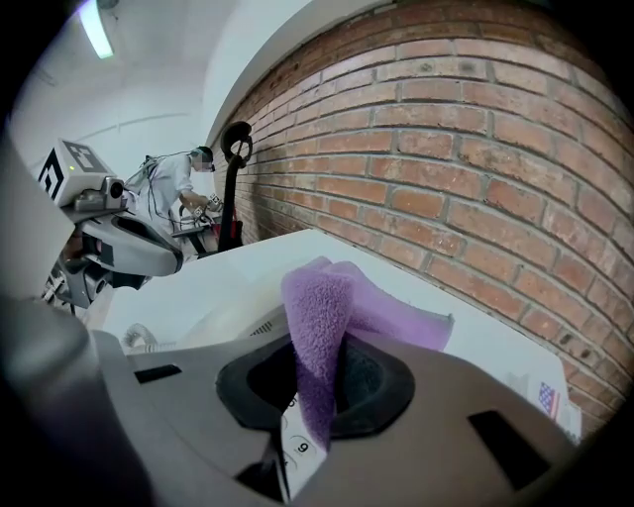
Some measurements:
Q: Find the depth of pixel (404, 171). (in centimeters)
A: Roughly 26.3 cm
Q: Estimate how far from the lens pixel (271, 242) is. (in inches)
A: Roughly 16.6 in
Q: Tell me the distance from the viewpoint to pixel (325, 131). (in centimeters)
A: Roughly 36.5 cm
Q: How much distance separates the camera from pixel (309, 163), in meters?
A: Roughly 0.451 m
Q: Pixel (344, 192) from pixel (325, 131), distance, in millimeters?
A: Roughly 197 mm
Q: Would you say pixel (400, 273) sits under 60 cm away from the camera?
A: Yes
